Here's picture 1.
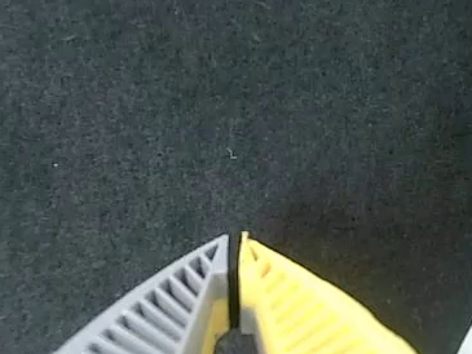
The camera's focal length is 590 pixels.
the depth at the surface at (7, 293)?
0.149 m
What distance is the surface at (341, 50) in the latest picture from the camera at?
0.146 m
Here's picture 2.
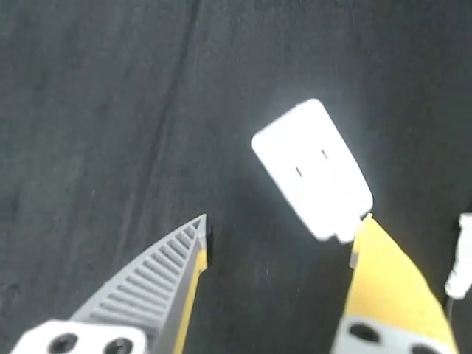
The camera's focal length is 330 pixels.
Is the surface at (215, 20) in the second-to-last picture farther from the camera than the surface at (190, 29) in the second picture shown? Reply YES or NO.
YES
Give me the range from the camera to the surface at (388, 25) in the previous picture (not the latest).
0.145 m
